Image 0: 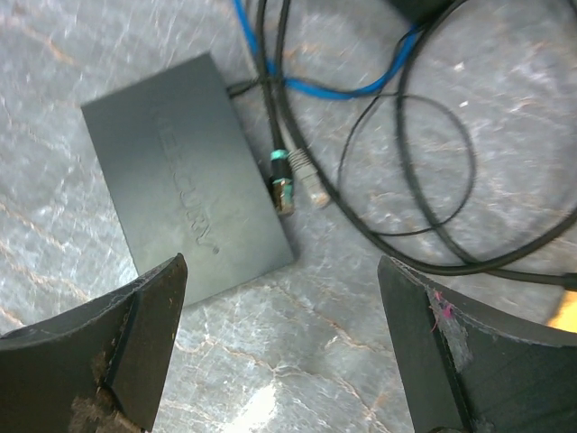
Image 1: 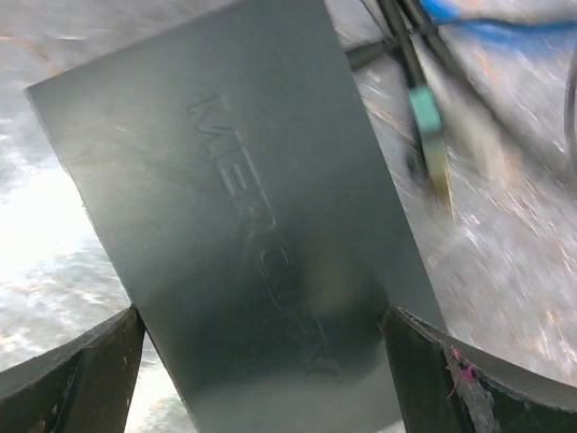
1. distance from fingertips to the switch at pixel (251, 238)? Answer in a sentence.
I'd put it at 2.9 centimeters.
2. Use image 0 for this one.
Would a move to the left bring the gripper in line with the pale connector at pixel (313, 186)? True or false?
False.
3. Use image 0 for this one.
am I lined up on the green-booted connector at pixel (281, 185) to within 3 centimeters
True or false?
False.
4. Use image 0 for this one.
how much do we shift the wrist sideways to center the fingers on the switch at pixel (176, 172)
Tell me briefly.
7.2 centimeters to the left, more or less.
